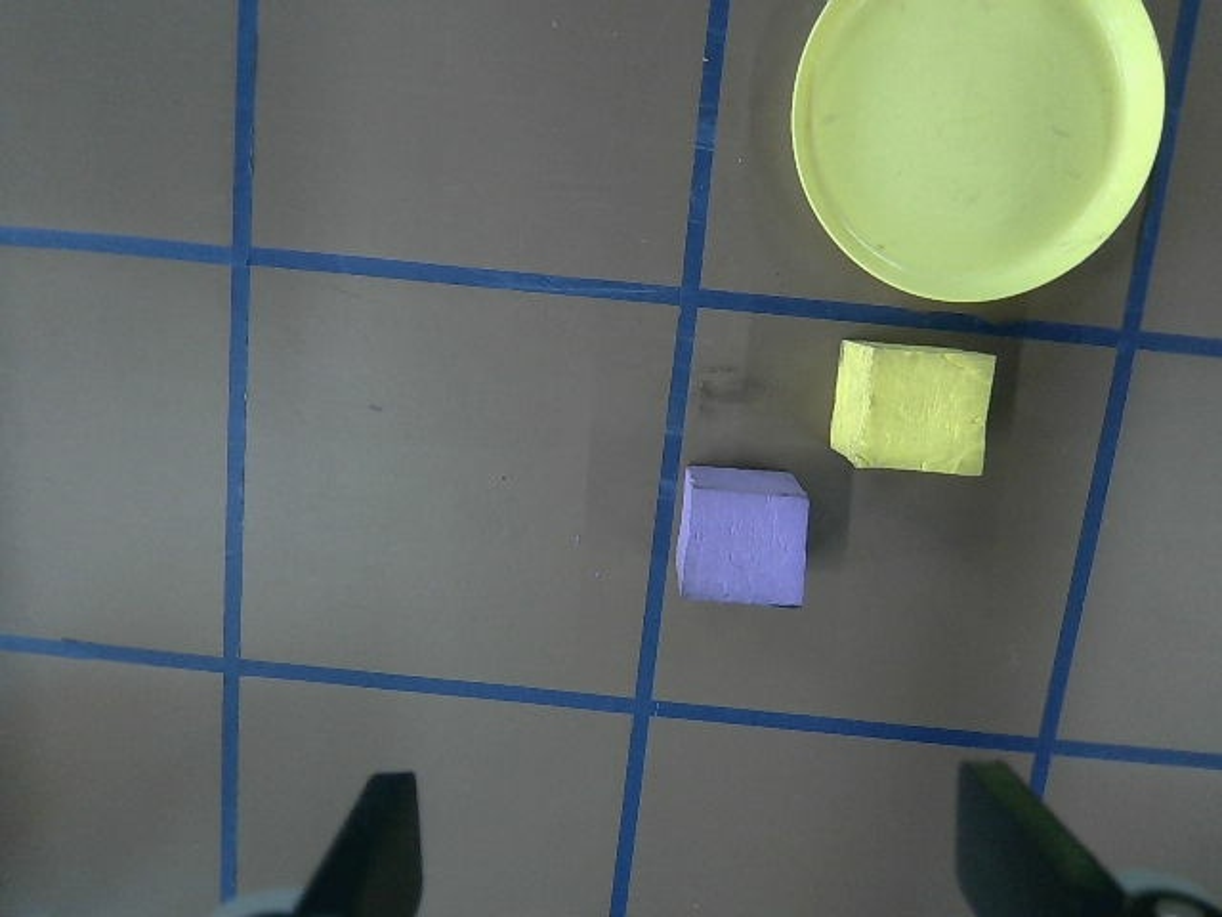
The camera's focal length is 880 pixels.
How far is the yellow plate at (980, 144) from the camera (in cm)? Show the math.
Real size ~ 18.2 cm
Opposite edges: (793, 151), (1156, 151)
Apparent size = 1156 - 793 = 363 px
Distance from the camera = focal length * real size / apparent size = 880 * 18.2 / 363 = 44.1 cm
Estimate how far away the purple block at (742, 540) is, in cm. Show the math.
Real size ~ 7.2 cm
Opposite edges: (738, 602), (748, 469)
Apparent size = sqrt((748 - 738)**2 + (602 - 469)**2) = 133 px
Distance from the camera = focal length * real size / apparent size = 880 * 7.2 / 133 = 47.6 cm
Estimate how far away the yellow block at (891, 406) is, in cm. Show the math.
Real size ~ 7.7 cm
Opposite edges: (833, 402), (987, 415)
Apparent size = sqrt((987 - 833)**2 + (415 - 402)**2) = 155 px
Distance from the camera = focal length * real size / apparent size = 880 * 7.7 / 155 = 43.7 cm
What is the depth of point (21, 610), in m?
0.52
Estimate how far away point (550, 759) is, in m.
0.53
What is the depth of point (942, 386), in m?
0.42
